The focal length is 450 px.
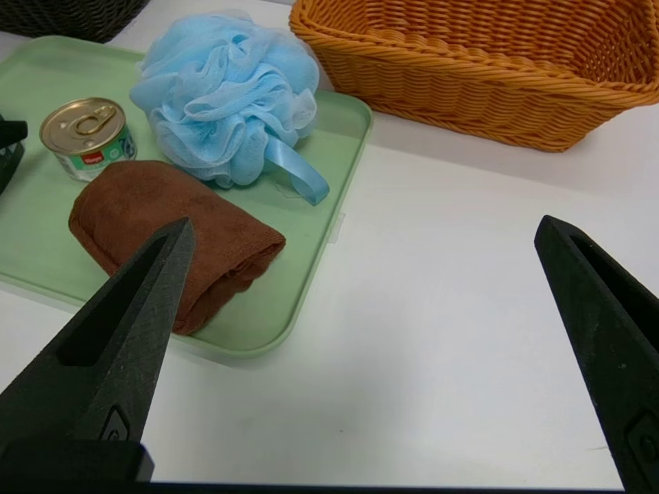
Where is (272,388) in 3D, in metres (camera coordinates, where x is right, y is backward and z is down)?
(-0.035, -0.272, 0.087)

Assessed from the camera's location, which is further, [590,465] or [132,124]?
[132,124]

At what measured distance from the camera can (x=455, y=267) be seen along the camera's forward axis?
1.064 ft

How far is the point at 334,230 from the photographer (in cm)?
34.2

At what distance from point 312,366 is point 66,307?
174 millimetres

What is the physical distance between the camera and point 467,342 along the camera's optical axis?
0.957ft

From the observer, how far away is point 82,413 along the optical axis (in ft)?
0.202

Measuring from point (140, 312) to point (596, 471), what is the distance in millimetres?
275

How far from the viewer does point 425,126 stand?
411mm

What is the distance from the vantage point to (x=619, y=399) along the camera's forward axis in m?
0.080

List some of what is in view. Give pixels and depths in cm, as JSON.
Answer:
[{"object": "tin can", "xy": [87, 133], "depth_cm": 34.5}]

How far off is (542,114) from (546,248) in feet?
0.942

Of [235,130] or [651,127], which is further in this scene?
[651,127]

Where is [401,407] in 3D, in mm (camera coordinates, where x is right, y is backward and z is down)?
(43, -268, 97)

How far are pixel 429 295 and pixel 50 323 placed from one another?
25.7cm

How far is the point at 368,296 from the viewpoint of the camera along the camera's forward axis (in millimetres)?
311

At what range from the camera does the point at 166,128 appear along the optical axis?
30.3cm

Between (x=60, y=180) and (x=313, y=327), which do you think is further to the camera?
(x=60, y=180)
